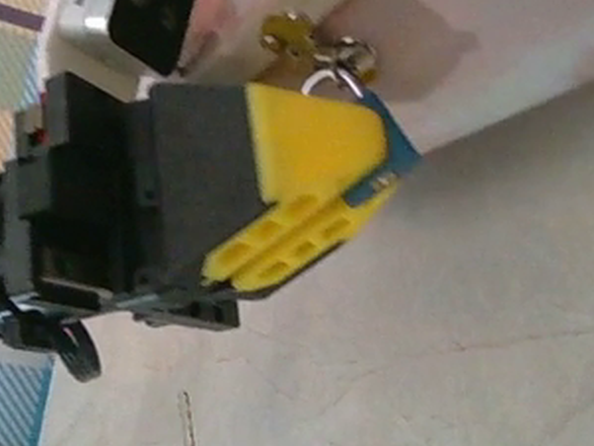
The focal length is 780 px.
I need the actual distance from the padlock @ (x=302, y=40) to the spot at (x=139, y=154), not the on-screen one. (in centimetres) Estimated: 5.9 cm.
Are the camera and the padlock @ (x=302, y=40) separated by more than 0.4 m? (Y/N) N
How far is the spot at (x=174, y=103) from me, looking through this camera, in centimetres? The camera is 22.3 cm from the spot at (x=174, y=103).
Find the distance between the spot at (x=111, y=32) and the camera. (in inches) I'd say 9.5 in.
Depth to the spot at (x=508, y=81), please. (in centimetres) Somewhere near 23.6 cm.
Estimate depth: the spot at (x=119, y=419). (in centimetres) Somewhere near 57.1 cm.
